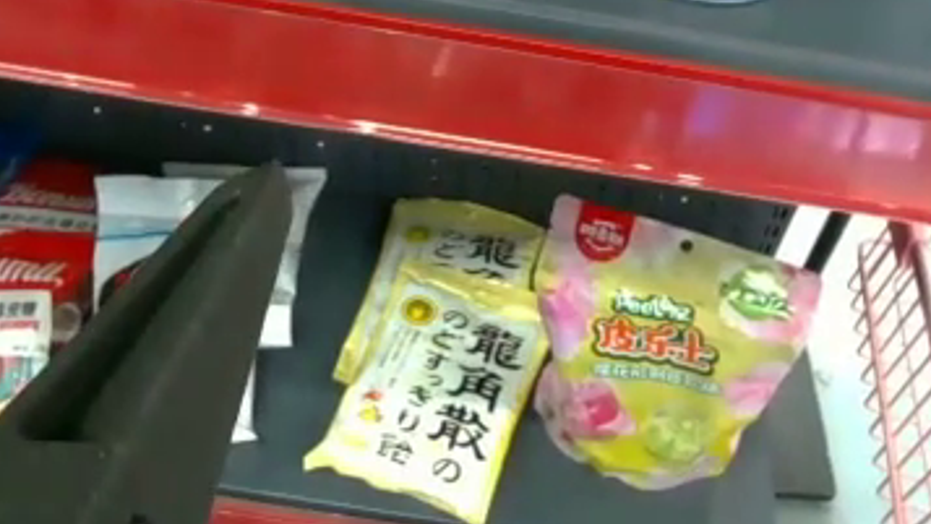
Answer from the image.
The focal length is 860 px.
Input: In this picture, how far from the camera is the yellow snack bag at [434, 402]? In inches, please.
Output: approximately 24.1 in
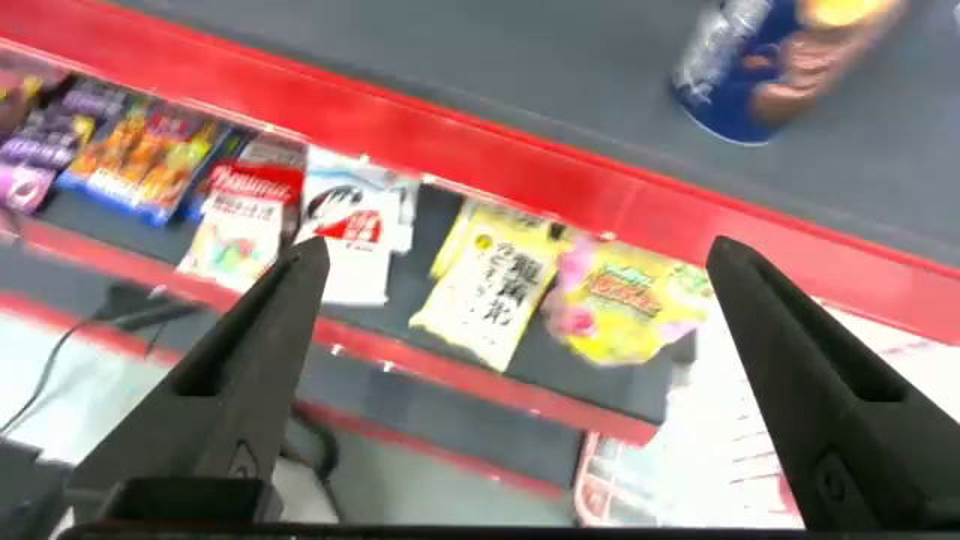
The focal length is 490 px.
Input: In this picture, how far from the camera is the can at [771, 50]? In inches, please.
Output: approximately 8.0 in
